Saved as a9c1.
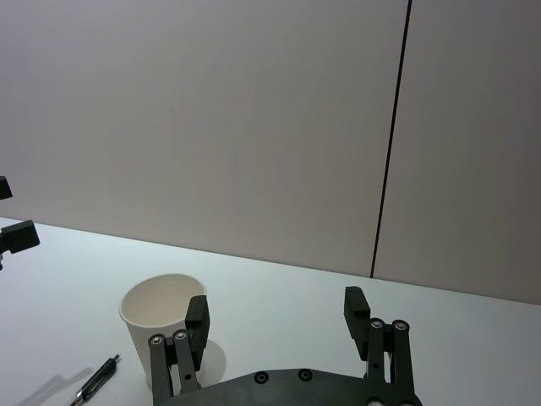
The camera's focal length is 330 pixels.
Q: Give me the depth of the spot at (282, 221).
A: 59.0cm
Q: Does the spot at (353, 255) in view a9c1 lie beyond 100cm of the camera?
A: Nope
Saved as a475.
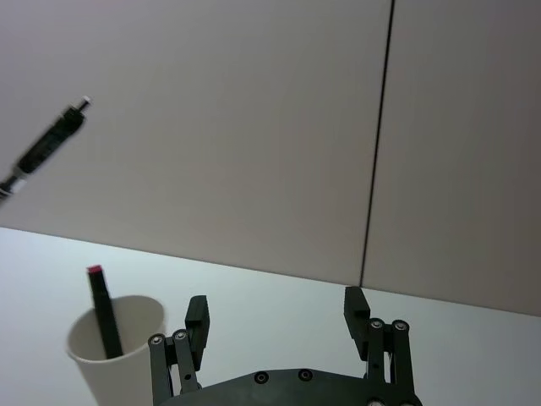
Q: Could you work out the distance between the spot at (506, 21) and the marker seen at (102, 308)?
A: 57.9cm
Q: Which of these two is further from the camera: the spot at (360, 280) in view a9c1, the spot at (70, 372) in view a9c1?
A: The spot at (360, 280) in view a9c1
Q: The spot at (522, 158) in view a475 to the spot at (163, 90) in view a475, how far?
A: 55.5cm
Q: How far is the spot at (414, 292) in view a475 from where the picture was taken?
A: 58.7cm
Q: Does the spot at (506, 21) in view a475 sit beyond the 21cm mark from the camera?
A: Yep
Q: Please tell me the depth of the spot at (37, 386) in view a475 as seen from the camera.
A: 39.5cm
